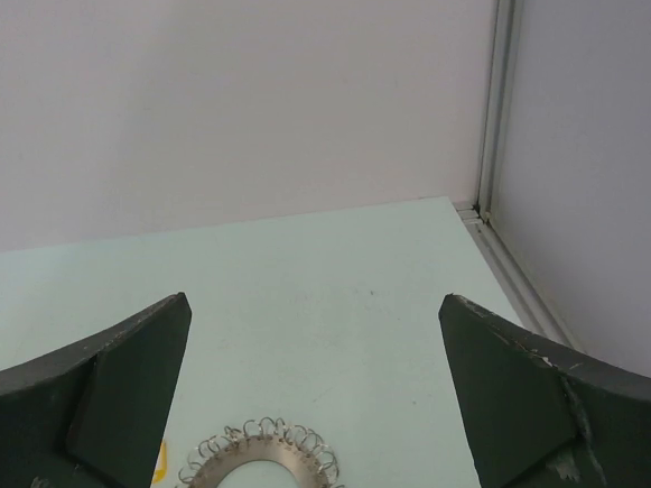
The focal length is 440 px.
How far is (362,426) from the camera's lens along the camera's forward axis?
17.04 inches

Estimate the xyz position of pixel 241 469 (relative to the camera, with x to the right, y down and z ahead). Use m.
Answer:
(-0.080, 0.215, 0.410)

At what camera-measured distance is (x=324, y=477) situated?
39.5 centimetres

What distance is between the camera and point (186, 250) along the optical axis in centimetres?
70.3

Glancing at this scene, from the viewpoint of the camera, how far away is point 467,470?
1.273ft

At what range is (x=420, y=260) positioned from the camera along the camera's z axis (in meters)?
0.63

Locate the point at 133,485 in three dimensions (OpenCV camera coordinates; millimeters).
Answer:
(-47, 59, 104)

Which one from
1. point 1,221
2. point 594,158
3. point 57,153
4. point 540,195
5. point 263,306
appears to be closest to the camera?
point 594,158

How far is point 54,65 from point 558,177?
0.72m

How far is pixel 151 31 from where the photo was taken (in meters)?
0.61

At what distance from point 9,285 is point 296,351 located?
49.8 cm

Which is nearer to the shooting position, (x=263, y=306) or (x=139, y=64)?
(x=263, y=306)

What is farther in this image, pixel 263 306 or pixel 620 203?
pixel 263 306

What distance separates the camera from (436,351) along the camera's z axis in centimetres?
49.7

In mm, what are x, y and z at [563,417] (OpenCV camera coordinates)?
(42, 31, 77)

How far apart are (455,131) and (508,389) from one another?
691 millimetres

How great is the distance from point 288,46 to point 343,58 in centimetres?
8.2

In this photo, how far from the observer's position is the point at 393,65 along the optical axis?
0.66m

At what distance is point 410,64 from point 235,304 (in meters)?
0.44

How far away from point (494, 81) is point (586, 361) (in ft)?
2.24

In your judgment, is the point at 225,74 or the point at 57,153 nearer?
the point at 225,74

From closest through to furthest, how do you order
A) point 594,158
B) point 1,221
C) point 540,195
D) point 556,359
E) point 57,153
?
point 556,359 → point 594,158 → point 540,195 → point 57,153 → point 1,221

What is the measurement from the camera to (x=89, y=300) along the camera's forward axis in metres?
0.63
